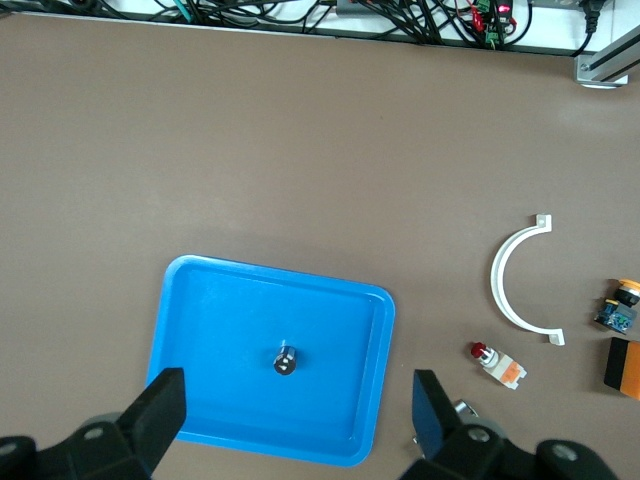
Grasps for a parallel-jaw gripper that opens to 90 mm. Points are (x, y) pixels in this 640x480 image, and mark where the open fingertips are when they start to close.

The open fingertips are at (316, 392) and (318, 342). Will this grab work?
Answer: No

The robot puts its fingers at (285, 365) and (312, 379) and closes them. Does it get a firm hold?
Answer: No

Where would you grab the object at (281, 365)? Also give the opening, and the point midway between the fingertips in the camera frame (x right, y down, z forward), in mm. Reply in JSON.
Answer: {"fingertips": [[269, 355], [303, 361]], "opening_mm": 50, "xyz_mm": [-54, 165, 559]}

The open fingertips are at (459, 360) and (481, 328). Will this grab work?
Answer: No

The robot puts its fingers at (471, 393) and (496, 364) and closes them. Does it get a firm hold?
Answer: No

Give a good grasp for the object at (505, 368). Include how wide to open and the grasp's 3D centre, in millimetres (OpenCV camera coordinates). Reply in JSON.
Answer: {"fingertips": [[483, 377], [504, 346]], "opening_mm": 57, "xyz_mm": [259, 179, 585]}

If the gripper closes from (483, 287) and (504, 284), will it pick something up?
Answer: Yes

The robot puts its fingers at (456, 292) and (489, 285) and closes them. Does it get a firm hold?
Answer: No

